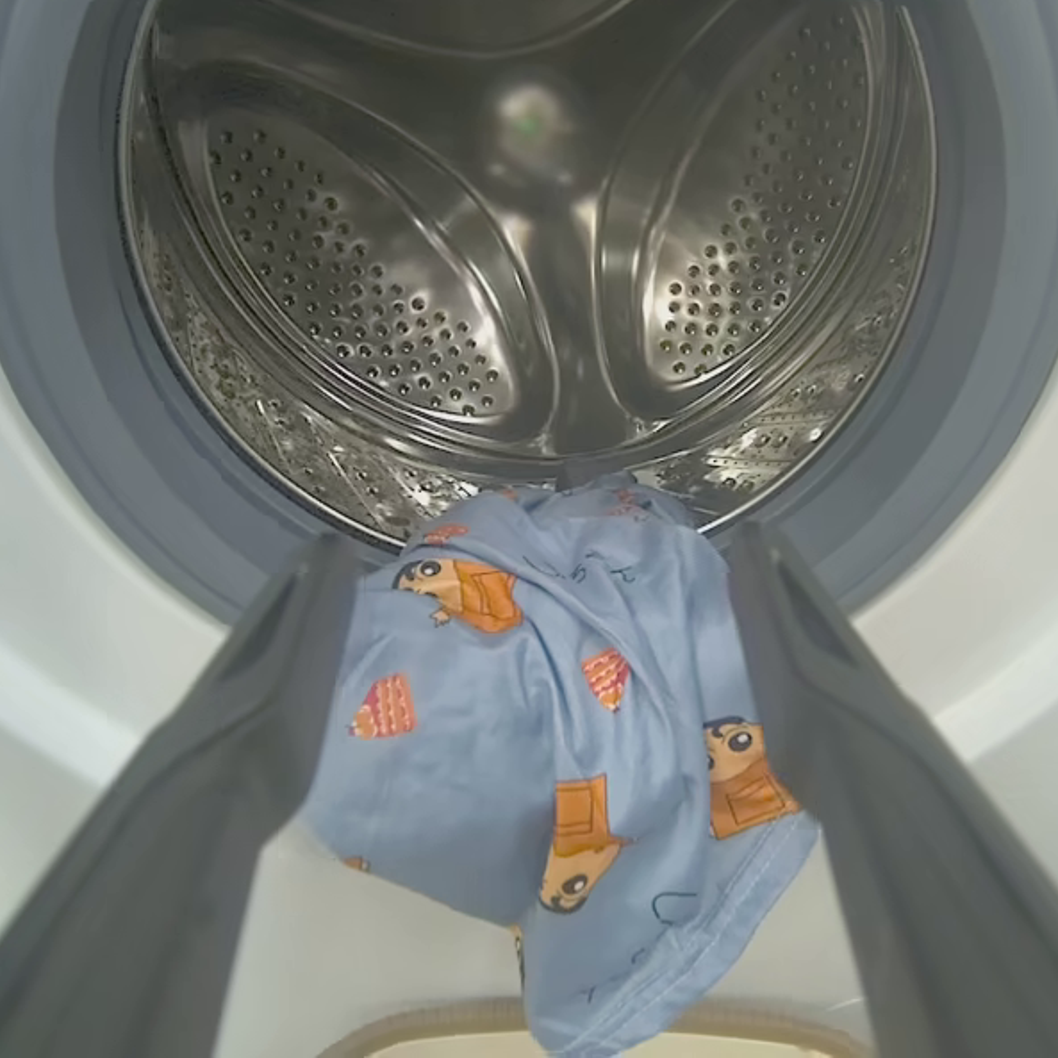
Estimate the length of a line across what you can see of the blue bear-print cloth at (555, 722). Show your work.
Actual size: about 19.1 cm
Opposite edges: (387, 566), (762, 914)
Size in pixels = sqrt((762 - 387)^2 + (914 - 566)^2) = 512 px
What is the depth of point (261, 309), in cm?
65.1
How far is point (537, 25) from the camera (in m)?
0.564
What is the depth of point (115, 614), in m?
0.334
